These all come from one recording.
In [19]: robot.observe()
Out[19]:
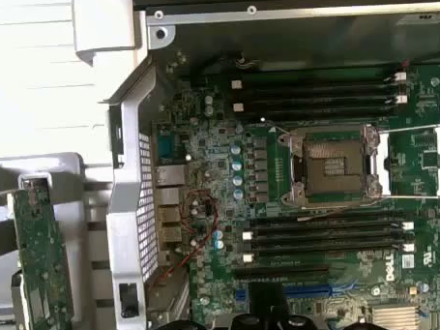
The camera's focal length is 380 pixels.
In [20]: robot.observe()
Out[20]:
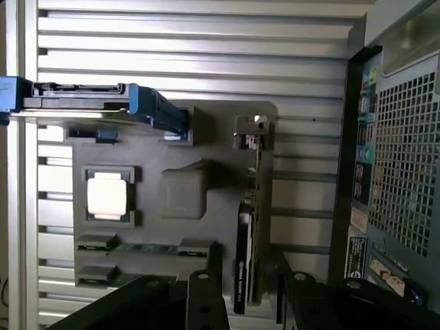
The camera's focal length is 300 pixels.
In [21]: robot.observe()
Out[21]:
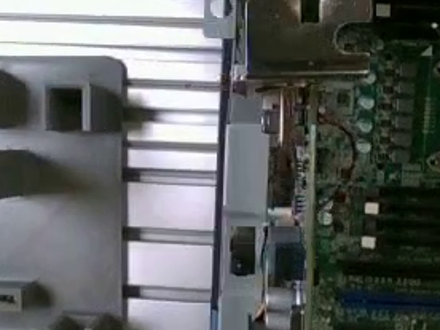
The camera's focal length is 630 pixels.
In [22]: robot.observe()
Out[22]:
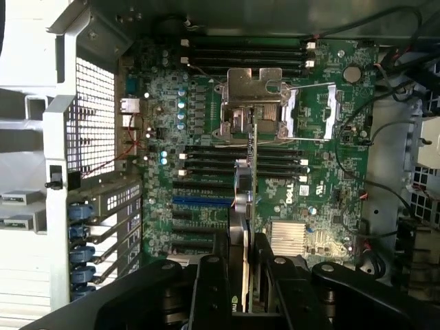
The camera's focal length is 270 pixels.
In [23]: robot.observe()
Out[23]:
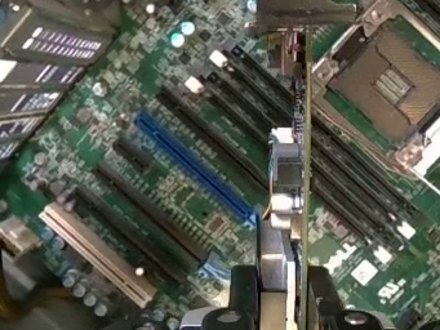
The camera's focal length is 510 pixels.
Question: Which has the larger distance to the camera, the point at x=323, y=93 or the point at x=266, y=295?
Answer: The point at x=323, y=93

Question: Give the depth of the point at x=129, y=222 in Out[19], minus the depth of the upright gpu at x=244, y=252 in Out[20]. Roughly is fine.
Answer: -0.04 m

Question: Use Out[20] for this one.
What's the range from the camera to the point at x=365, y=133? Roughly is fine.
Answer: 0.28 m

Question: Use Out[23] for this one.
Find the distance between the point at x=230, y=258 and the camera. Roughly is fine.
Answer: 0.32 m

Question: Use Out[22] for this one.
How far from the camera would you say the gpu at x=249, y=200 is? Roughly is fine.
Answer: 0.15 m

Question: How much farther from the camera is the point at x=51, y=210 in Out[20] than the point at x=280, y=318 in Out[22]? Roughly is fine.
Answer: 0.26 m

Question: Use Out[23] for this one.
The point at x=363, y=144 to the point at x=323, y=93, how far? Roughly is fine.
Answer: 0.04 m

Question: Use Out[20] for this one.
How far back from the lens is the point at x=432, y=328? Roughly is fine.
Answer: 0.08 m

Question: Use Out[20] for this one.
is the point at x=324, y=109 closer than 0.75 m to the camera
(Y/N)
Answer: Y

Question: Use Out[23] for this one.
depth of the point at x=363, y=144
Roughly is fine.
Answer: 0.30 m

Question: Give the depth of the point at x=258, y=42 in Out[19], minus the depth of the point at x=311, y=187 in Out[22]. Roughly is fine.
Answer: -0.06 m

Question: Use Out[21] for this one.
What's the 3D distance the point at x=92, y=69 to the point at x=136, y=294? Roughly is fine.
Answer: 0.15 m

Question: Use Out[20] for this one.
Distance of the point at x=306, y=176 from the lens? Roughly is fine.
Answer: 0.32 m

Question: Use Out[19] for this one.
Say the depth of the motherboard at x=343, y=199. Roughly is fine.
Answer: 0.35 m

